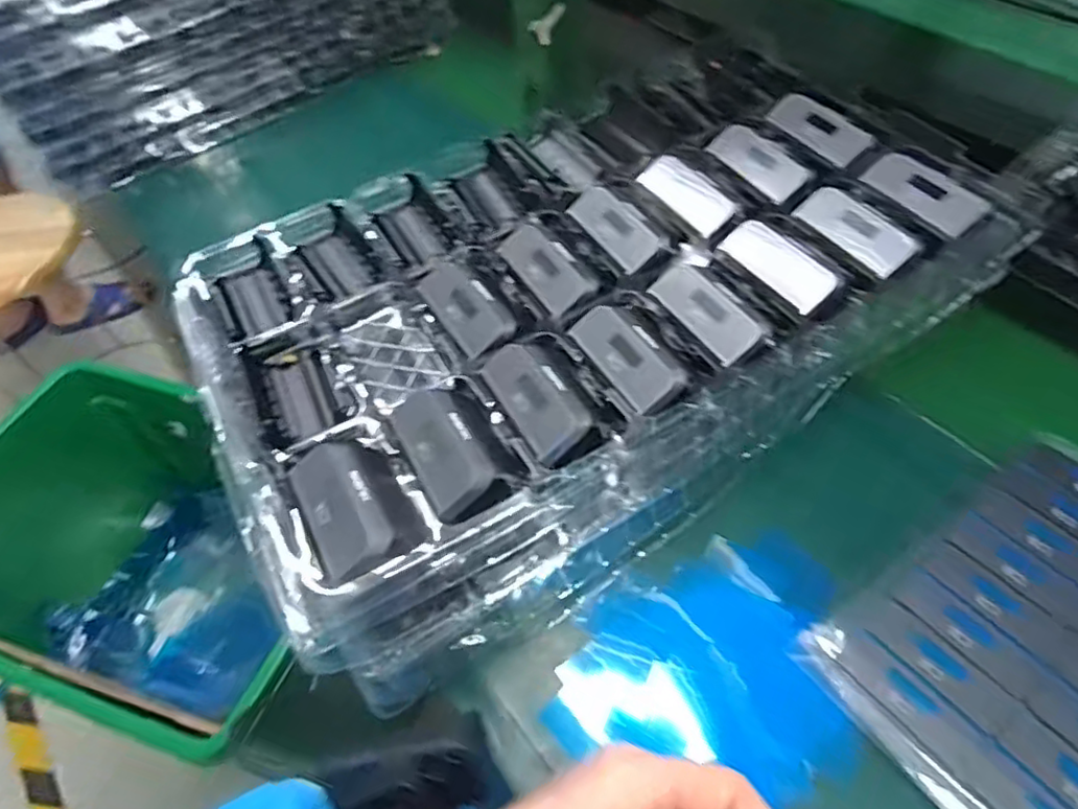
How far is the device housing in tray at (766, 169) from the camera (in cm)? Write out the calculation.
Endpoints: (720, 131), (797, 192)
Physical size: about 6.7 cm
Size in pixels = sqrt((797 - 720)^2 + (192 - 131)^2) = 98 px
Focal length: about 670 px
Distance = focal length * physical size / size in pixels = 670 * 6.7 / 98 = 45.8 cm
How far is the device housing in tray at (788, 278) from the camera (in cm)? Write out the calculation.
Endpoints: (733, 229), (835, 309)
Physical size: about 8.0 cm
Size in pixels = sqrt((835 - 733)^2 + (309 - 229)^2) = 130 px
Distance = focal length * physical size / size in pixels = 670 * 8.0 / 130 = 41.2 cm
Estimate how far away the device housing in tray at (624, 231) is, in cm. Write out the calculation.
Endpoints: (584, 191), (649, 262)
Physical size: about 6.4 cm
Size in pixels = sqrt((649 - 584)^2 + (262 - 191)^2) = 96 px
Distance = focal length * physical size / size in pixels = 670 * 6.4 / 96 = 44.7 cm
